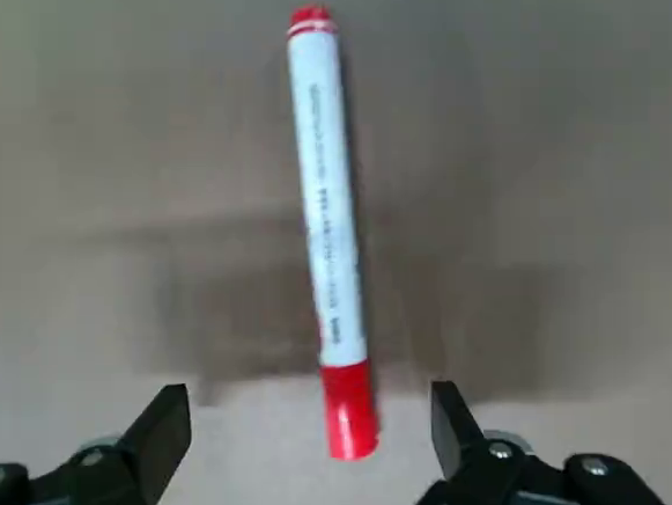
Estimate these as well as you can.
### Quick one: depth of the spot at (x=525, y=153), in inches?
The camera is 5.6in from the spot at (x=525, y=153).

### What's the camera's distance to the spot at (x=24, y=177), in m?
Close to 0.166m.

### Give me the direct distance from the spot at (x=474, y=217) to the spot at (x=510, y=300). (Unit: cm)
2.9cm

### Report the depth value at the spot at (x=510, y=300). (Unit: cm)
Close to 14.3cm.

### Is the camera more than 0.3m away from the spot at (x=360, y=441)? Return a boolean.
false

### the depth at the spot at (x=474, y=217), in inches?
It's about 5.7in away.

